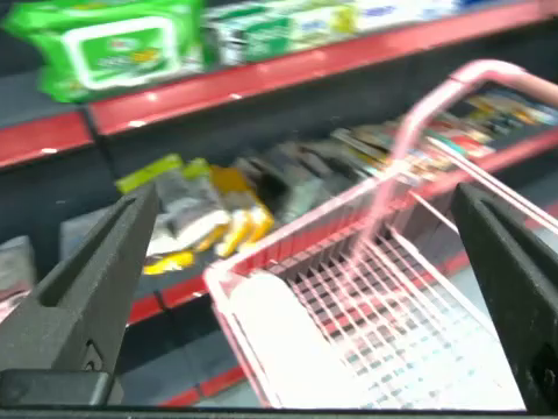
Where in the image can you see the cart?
[391,290]

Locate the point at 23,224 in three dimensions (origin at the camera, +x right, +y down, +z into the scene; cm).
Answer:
(-55.4, 3.2, 81.7)

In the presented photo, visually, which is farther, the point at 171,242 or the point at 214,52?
the point at 171,242

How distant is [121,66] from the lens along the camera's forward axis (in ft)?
1.540

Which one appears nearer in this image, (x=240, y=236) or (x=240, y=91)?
(x=240, y=91)

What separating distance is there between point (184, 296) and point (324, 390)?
0.442 metres

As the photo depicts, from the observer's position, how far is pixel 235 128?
97.0 centimetres

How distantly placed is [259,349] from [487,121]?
990mm

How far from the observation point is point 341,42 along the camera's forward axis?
60.6cm

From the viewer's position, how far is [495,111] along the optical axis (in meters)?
1.131

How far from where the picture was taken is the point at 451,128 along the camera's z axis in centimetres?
108.7

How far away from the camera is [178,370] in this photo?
41.32 inches

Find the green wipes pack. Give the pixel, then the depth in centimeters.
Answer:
(112, 43), 44.6 centimeters

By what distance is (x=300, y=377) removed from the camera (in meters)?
0.438

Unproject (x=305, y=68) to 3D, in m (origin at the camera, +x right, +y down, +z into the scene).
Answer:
(0.041, -0.219, 0.591)

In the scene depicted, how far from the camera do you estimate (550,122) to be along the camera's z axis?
1103mm

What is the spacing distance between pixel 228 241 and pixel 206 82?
0.386 meters

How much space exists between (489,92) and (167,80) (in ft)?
3.489

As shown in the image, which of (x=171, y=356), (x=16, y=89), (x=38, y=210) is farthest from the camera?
(x=171, y=356)
